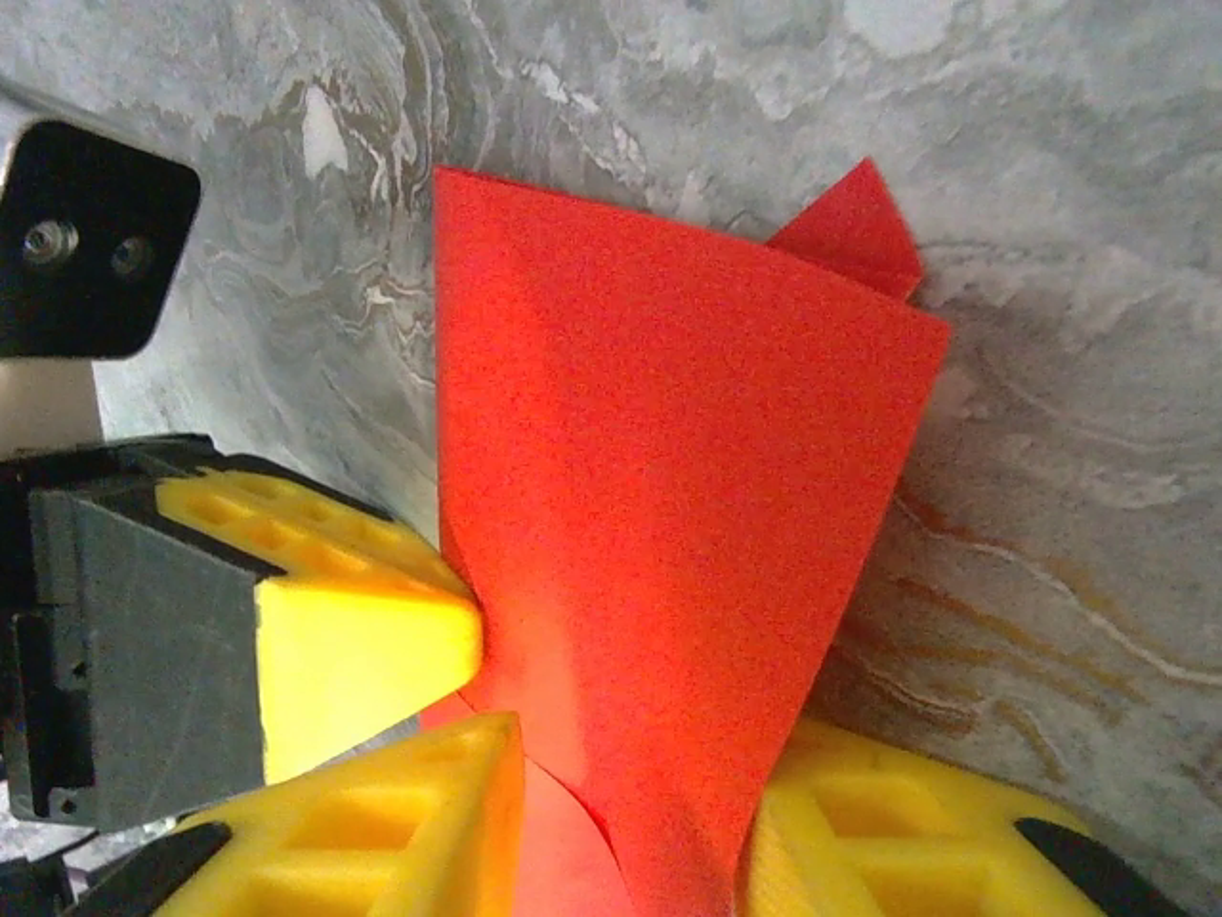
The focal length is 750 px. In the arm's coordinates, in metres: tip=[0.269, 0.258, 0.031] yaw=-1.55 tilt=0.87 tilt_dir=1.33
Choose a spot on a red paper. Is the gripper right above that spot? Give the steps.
Red paper: at (669, 518)
Spot straight below the gripper: (656, 722)
Gap right in the picture ~ 0.001 m
Gap up in the picture ~ 0.027 m
Picture right, in the arm's axes = (cos(yaw), sin(yaw)) = (cos(-1.55), sin(-1.55)) = (0.021, -1.000)
Picture up, in the arm's axes = (-sin(yaw), cos(yaw)) = (1.000, 0.021)
Move = gap right * picture right + gap up * picture up = 0.001 * (0.021, -1.000) + 0.027 * (1.000, 0.021) = (0.027, 0.000) m
New position = tip + move = (0.269, 0.258) + (0.027, 0.000) = (0.296, 0.258) m
Distance to move = sqrt(0.027**2 + 0.000**2) = 0.027 m
Lined up (within 0.02 m)? 0.027 >= 0.02, so no
